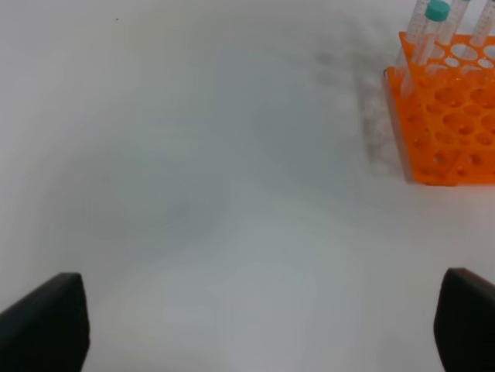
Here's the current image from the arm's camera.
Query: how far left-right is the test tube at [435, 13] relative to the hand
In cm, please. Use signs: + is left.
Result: -17.8
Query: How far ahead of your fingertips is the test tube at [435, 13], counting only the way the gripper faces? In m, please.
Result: 0.387
